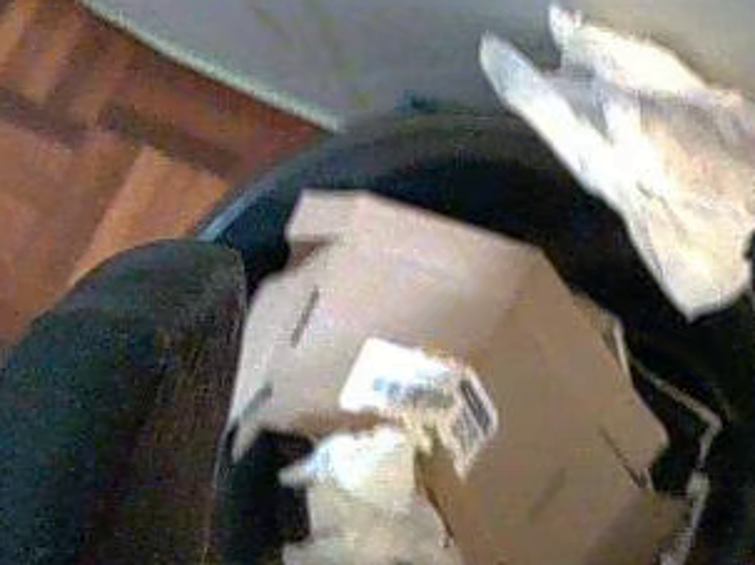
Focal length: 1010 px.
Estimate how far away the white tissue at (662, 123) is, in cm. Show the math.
Actual size ≈ 6.8 cm
Edge pixels: (586, 188), (708, 85)
Apparent size = sqrt((708 - 586)^2 + (188 - 85)^2) = 160 px
Depth = focal length * actual size / apparent size = 1010 * 6.8 / 160 = 42.9 cm
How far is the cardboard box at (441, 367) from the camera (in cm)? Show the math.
Actual size ≈ 22.9 cm
Edge pixels: (291, 247), (661, 543)
Apparent size = sqrt((661 - 291)^2 + (543 - 247)^2) = 474 px
Depth = focal length * actual size / apparent size = 1010 * 22.9 / 474 = 48.8 cm
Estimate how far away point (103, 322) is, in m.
0.076
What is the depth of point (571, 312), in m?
0.510
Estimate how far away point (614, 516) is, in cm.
47.3
